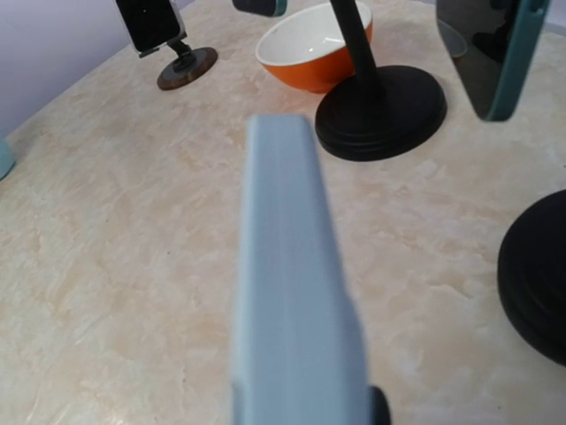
Looking through the camera, pixel [204, 20] is about 734 mm away.
Looking through the camera, pixel [378, 188] is about 323 mm away.
Looking through the camera, pixel [541, 242] is about 225 mm away.
Looking through the camera, pixel [350, 250] is about 297 mm away.
Looking through the camera, pixel [273, 88] is about 478 mm away.
